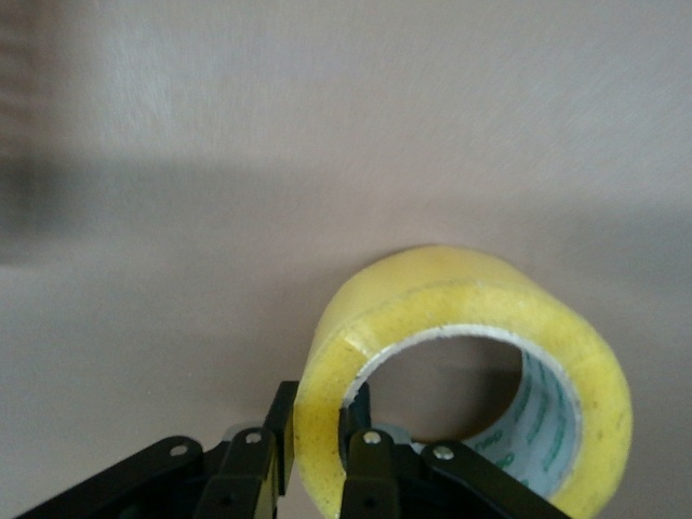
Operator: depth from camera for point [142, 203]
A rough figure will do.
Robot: Around 172 millimeters
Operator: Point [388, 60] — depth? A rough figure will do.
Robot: Around 151 millimeters
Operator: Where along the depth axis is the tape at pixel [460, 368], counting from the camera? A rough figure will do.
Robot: Around 179 millimeters
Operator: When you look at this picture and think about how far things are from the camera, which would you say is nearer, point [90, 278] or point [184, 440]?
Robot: Point [184, 440]
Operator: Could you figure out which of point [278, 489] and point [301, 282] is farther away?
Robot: Point [301, 282]
